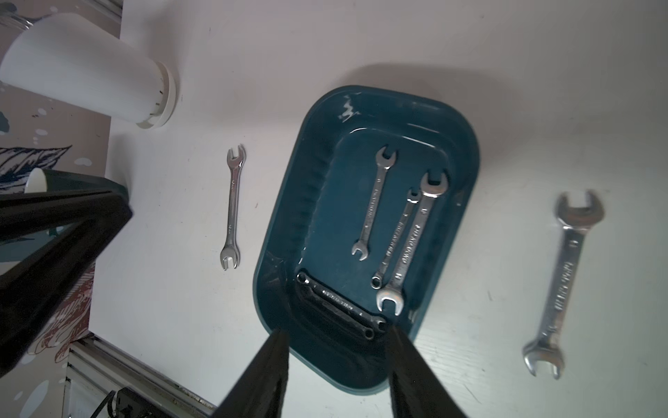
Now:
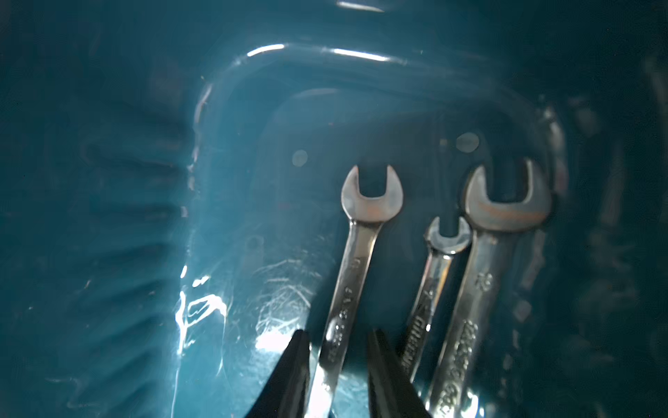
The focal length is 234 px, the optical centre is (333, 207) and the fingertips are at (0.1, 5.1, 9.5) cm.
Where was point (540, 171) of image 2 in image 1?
[445, 176]
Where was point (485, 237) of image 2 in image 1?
[426, 196]
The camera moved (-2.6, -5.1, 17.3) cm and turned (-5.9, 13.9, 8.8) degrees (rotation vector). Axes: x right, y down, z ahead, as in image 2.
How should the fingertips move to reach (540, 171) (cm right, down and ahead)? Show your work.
Same point in image 1: (445, 176)
Lens distortion: small
With the camera's turn undone = (445, 176) rotated by (5.9, -13.9, -8.8) degrees = (376, 143)
Shift in x = 376 - 540 = -164 px
Pixels from centre = 376 - 333 = 43 px
Depth = (focal length · move right - pixels from centre · move ahead) / shift = (234 · (-2.6) - 43 · 17.3) / (-164) = (-608.4 - 743.9) / (-164) = -1352.3 / (-164) = 8.2 cm
Right of the camera = (x - centre x) · depth / focal length = (540 - 333) · 8.2 / 234 = 7.3 cm
Down from the camera = (y - centre y) · depth / focal length = (171 - 207) · 8.2 / 234 = -1.3 cm
Offset = (right, down, depth) - fingertips = (7.3, -1.3, 8.2) - (0.1, 5.1, 9.5) = (7.2, -6.4, -1.3) cm
Between the fingers? no
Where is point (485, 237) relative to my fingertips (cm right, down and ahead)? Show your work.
Same point in image 1: (426, 196)
Lens distortion: small
With the camera's turn undone = (426, 196) rotated by (5.9, -13.9, -8.8) degrees = (361, 164)
Shift in x = 361 - 485 = -124 px
Pixels from centre = 361 - 333 = 28 px
Depth = (focal length · move right - pixels from centre · move ahead) / shift = (234 · (-2.6) - 28 · 17.3) / (-124) = (-608.4 - 484.4) / (-124) = -1092.8 / (-124) = 8.8 cm
Right of the camera = (x - centre x) · depth / focal length = (485 - 333) · 8.8 / 234 = 5.7 cm
Down from the camera = (y - centre y) · depth / focal length = (237 - 207) · 8.8 / 234 = 1.1 cm
Offset = (right, down, depth) - fingertips = (5.7, 1.1, 8.8) - (0.1, 5.1, 9.5) = (5.6, -4.0, -0.7) cm
Between the fingers? no
